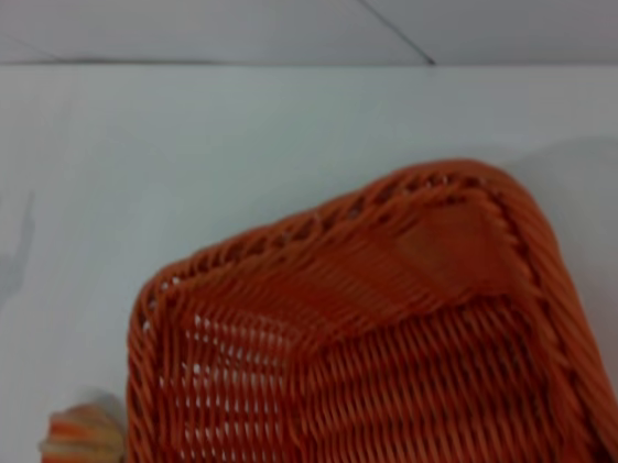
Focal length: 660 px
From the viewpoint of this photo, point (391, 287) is 31 centimetres away.
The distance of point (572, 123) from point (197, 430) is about 23 centimetres.
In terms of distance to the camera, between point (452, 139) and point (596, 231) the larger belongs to point (452, 139).
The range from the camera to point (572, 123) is 30 centimetres.
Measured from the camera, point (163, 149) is 49 centimetres away.
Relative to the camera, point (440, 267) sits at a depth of 29 centimetres.
